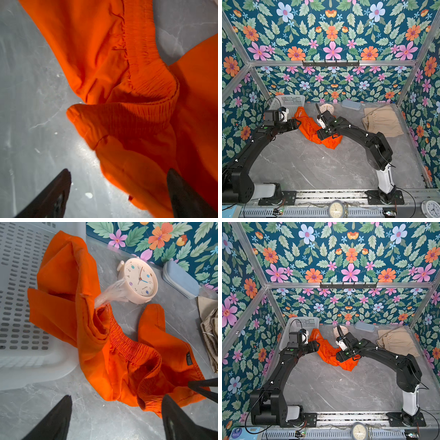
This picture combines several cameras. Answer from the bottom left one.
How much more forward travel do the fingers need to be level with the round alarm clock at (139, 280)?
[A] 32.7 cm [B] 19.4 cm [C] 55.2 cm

[A] 32.7 cm

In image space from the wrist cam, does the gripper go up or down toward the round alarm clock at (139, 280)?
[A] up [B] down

[A] up

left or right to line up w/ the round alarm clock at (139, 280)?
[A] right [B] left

[A] right

